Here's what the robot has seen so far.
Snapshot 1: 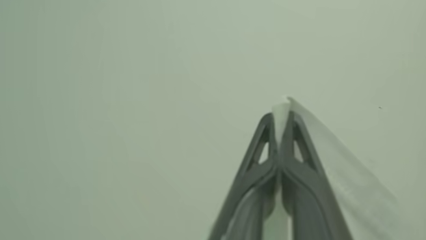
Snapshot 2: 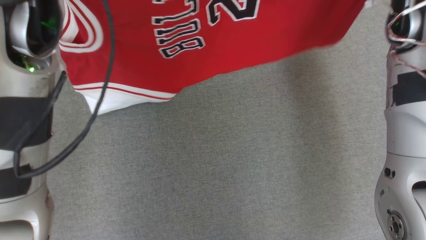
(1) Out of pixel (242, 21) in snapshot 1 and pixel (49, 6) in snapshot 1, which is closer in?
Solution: pixel (49, 6) in snapshot 1
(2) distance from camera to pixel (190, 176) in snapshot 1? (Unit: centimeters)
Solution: around 37.8 centimeters
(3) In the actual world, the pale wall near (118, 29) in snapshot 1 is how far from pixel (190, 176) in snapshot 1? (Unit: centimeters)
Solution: around 19.3 centimeters
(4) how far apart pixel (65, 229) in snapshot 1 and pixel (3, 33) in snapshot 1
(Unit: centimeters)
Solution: around 21.3 centimeters
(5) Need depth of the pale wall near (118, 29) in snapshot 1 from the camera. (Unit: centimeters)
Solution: around 39.2 centimeters
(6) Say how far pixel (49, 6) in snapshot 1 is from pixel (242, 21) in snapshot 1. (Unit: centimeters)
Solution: around 23.2 centimeters
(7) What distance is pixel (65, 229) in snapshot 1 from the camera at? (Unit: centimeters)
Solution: around 33.3 centimeters
